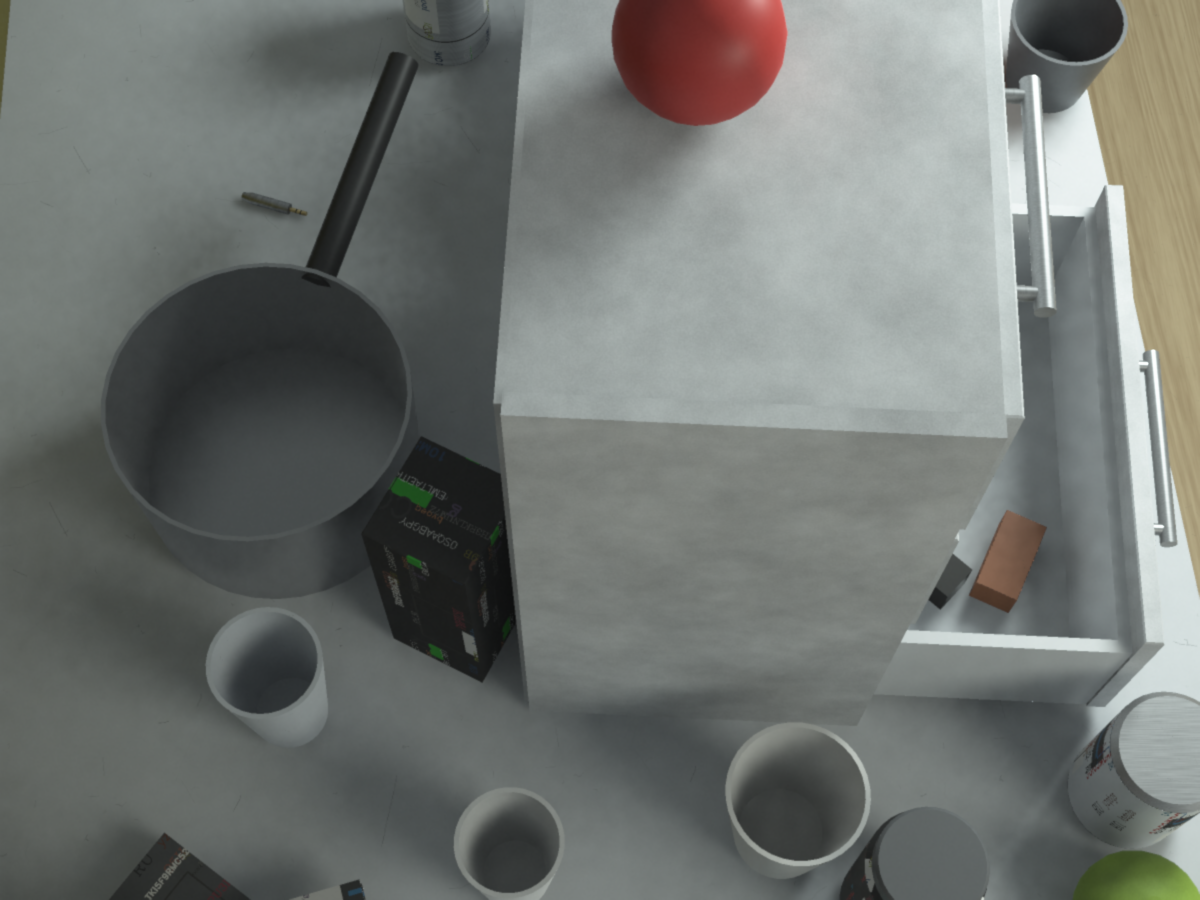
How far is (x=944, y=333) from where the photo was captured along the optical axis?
0.772m

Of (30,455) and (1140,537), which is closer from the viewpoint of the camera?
(1140,537)

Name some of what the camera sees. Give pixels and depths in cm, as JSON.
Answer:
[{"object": "cup", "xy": [270, 675], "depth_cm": 115.7}, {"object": "plug", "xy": [271, 203], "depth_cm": 131.8}]

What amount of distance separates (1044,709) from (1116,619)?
0.123 metres

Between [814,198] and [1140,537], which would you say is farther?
[1140,537]

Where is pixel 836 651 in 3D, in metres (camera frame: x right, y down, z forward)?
(0.138, 0.117, 1.024)

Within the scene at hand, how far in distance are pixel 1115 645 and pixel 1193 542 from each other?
3.065 feet

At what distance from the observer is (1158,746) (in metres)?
1.047

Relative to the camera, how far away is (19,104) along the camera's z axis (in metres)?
1.363

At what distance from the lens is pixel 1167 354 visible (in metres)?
2.029

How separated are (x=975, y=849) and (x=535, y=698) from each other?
0.300 metres

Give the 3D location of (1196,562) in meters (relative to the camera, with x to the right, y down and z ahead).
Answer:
(0.653, 0.123, 1.922)

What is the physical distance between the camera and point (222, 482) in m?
1.228

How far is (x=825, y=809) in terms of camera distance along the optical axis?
1.119 meters

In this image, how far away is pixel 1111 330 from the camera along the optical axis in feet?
3.736

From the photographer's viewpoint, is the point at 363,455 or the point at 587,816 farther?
the point at 363,455

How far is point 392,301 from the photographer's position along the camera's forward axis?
4.244 ft

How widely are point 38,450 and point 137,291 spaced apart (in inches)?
5.54
